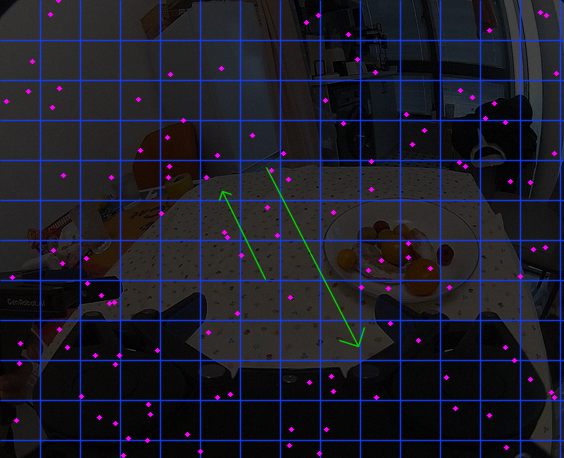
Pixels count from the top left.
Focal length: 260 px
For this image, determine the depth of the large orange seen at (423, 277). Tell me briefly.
Around 25.8 cm.

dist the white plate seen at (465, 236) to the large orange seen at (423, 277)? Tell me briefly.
Close to 10.8 cm.

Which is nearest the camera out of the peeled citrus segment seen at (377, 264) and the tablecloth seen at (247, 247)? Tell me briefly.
The peeled citrus segment is closest.

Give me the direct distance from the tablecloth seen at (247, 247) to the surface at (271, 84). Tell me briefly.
It's about 107.7 cm.

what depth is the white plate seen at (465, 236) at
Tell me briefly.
It's about 29.7 cm away.

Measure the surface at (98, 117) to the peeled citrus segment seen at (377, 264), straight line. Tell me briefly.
I'd say 146.3 cm.

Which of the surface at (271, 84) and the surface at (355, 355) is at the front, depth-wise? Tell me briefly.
the surface at (355, 355)

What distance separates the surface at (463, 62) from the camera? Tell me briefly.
Around 171.4 cm.

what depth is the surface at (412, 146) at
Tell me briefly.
I'd estimate 253.5 cm.

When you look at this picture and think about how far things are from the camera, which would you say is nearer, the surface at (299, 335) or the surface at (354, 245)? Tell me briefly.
The surface at (299, 335) is closer.

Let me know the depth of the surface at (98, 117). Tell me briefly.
100.0 cm, roughly.

